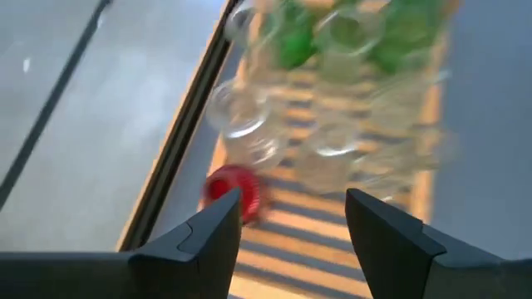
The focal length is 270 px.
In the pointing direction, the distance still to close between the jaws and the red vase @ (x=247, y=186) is 164 mm.
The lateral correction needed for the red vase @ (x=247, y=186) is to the left.
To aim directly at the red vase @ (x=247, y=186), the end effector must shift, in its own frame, down.
